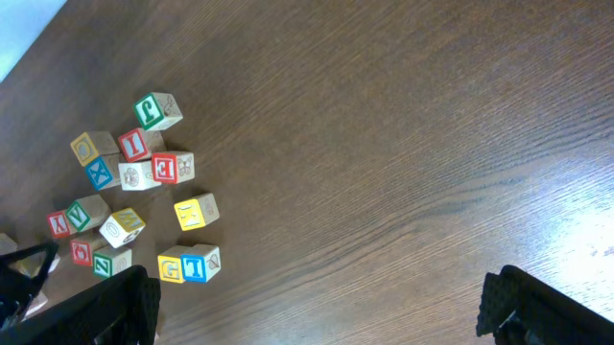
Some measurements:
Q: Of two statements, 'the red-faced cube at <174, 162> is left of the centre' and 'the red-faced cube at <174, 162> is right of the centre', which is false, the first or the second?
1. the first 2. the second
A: 2.
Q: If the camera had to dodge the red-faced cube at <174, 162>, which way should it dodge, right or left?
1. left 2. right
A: 2.
